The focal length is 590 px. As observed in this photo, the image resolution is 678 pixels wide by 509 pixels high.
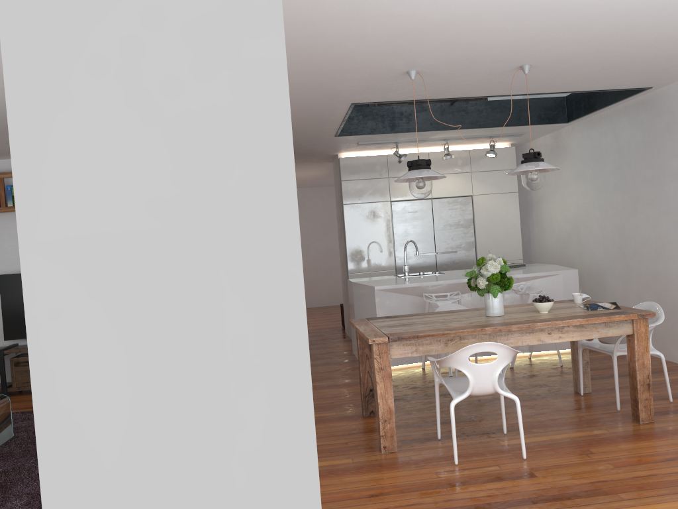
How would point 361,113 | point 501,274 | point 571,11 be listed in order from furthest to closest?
point 361,113 > point 501,274 > point 571,11

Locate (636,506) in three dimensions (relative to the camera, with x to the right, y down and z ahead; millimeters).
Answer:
(1402, 1187, 2766)

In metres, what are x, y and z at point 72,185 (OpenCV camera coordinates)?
(-0.76, -0.20, 1.66)

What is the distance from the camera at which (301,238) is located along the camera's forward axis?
12.3 m

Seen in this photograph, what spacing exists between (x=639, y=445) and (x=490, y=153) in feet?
14.3

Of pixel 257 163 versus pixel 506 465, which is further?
pixel 506 465

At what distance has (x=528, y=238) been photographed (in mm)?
8353

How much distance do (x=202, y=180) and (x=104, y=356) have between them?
0.57 metres

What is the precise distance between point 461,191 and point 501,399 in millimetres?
4458

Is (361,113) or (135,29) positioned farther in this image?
(361,113)

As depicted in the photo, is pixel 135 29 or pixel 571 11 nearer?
pixel 135 29

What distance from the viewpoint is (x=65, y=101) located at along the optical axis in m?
1.66

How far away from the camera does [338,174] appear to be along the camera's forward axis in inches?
316

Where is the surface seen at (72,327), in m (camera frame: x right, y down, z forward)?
(-0.76, 0.21, 1.67)

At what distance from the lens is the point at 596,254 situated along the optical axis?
661 centimetres

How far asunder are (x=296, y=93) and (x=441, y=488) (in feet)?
9.76

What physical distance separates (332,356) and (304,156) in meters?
2.67

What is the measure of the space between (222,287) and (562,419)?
10.5 feet

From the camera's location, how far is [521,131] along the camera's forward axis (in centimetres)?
714

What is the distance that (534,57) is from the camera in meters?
4.05

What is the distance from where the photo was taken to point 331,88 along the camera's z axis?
4.44 metres

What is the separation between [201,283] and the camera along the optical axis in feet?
5.59

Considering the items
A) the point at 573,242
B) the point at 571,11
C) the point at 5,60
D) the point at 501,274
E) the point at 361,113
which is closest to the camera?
the point at 5,60
